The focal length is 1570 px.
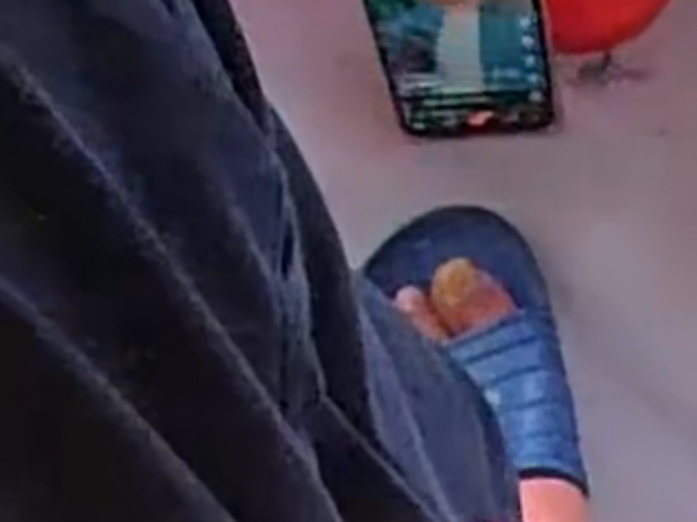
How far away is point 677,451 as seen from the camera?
0.68 metres

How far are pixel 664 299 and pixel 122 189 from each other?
0.48 meters

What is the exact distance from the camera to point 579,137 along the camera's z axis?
72.3 cm

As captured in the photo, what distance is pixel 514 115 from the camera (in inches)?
28.23

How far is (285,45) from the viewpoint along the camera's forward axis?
0.74 metres

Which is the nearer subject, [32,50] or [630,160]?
[32,50]

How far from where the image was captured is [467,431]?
1.696 feet

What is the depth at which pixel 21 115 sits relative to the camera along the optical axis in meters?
0.24

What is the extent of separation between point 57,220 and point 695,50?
0.52m

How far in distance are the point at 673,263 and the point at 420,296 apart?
116 mm

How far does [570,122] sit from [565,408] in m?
0.14

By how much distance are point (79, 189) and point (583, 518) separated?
1.469ft

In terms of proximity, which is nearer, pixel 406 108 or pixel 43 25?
pixel 43 25

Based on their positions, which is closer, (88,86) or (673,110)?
(88,86)

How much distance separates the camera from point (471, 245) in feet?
2.38

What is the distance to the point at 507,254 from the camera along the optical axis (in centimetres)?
71.9

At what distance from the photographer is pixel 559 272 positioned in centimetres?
70.8

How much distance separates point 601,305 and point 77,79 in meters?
0.48

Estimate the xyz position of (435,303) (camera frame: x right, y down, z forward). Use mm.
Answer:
(39, 19, 695)

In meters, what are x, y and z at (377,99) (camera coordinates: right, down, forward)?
(0.014, -0.075, 0.738)

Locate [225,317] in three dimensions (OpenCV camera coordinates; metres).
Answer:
(-0.021, 0.010, 0.270)
